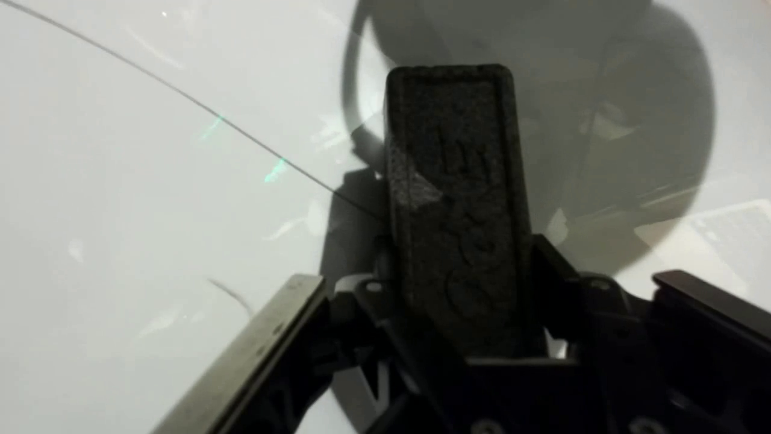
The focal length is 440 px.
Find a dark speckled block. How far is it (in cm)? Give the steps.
Position in the image: (456, 178)
Edge pixels: (391, 219), (526, 204)
Apparent size = sqrt((526 - 391)**2 + (219 - 204)**2) = 136 px
Physical size ~ 4.7 cm
Distance = focal length * physical size / apparent size = 440 * 4.7 / 136 = 15.2 cm
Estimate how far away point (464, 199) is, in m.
0.151
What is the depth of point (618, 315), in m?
0.107
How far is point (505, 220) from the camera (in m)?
0.151
